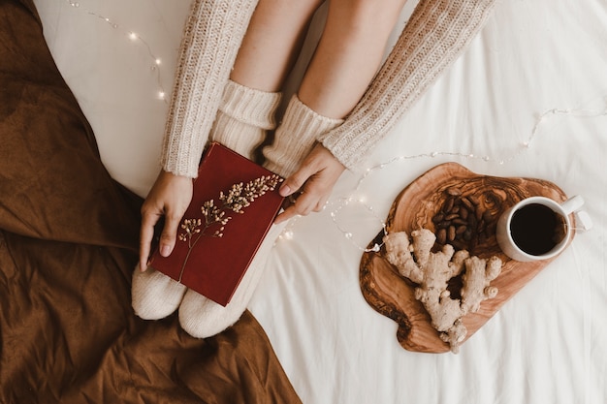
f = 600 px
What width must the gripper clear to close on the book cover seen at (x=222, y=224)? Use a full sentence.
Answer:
The book cover seen at (x=222, y=224) is approximately 4.2 inches in width.
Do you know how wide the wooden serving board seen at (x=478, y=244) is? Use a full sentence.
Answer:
Edge to edge, the wooden serving board seen at (x=478, y=244) spans 8.2 inches.
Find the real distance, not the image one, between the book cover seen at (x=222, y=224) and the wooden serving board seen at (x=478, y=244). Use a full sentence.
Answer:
The estimated distance from the wooden serving board seen at (x=478, y=244) to the book cover seen at (x=222, y=224) is 13.7 inches.
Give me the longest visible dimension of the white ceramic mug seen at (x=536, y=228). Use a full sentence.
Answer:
The span of the white ceramic mug seen at (x=536, y=228) along its longest direction is 4.7 inches.
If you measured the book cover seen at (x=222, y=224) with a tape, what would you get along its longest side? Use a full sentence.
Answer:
The estimated length of the book cover seen at (x=222, y=224) is 7.3 inches.
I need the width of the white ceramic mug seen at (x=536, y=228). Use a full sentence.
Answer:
The physical width of the white ceramic mug seen at (x=536, y=228) comes out to 3.2 inches.
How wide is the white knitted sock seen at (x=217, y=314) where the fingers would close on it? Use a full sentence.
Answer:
To fit around the white knitted sock seen at (x=217, y=314), the fingers should spread 3.2 inches.
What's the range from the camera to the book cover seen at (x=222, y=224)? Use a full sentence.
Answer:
The scene depth at the book cover seen at (x=222, y=224) is 30.7 inches.
